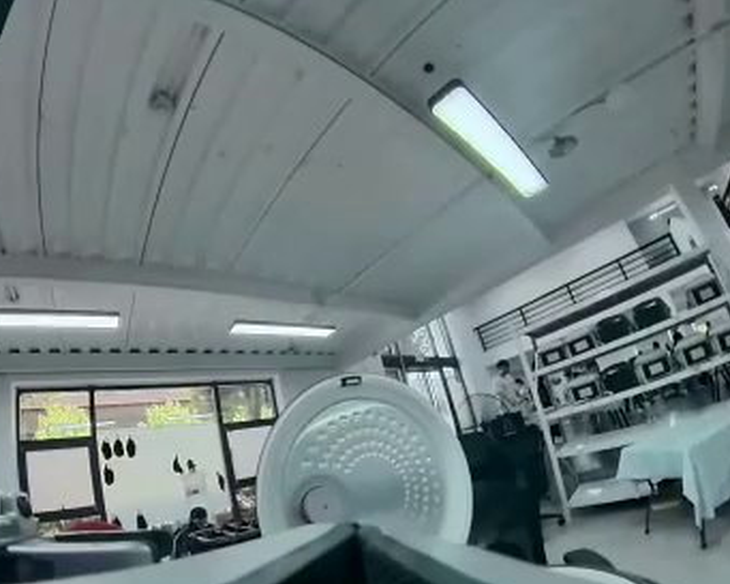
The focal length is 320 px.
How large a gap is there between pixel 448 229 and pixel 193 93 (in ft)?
7.32

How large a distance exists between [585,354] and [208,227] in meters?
3.20

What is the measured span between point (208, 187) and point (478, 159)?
1.72m

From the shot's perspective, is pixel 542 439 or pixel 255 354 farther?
pixel 255 354

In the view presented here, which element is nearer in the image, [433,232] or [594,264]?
[433,232]

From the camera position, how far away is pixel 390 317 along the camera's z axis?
396.9cm

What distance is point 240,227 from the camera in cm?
231.8

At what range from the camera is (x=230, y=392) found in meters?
4.29

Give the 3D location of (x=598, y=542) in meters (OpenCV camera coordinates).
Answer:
(1.718, 1.684, 1.557)

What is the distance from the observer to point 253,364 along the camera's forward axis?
442.3cm

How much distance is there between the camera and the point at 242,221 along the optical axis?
2.28 metres

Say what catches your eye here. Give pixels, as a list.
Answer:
- lid [362, 450]

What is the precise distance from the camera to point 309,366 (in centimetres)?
487.8

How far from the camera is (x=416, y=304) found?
4.29 m

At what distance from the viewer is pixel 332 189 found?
2246 mm

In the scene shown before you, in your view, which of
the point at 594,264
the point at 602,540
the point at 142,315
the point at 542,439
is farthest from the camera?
the point at 594,264

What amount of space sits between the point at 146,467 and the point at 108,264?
106.11 inches

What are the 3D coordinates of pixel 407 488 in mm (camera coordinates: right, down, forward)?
(51, 223, 323)
